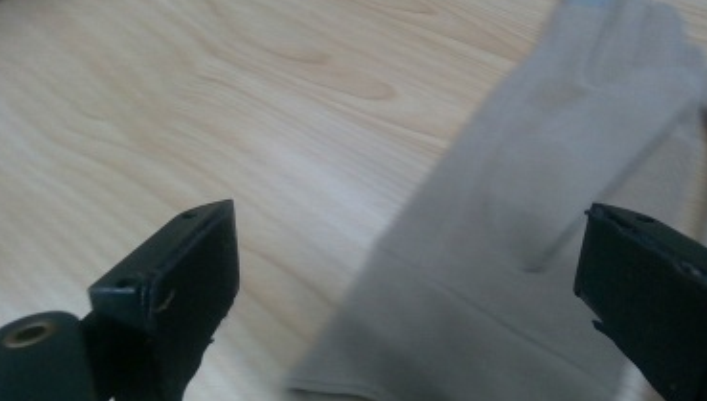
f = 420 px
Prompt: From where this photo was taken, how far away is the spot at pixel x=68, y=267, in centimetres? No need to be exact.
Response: Around 16 centimetres.

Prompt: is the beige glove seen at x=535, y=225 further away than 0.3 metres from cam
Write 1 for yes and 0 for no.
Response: 0

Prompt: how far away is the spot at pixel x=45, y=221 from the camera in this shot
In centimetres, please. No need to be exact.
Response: Around 18 centimetres.

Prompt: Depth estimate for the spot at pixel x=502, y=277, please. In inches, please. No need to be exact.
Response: Around 6 inches.

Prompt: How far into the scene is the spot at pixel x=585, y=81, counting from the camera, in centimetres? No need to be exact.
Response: Around 19 centimetres.

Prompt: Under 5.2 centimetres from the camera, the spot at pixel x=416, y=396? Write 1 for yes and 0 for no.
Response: 0

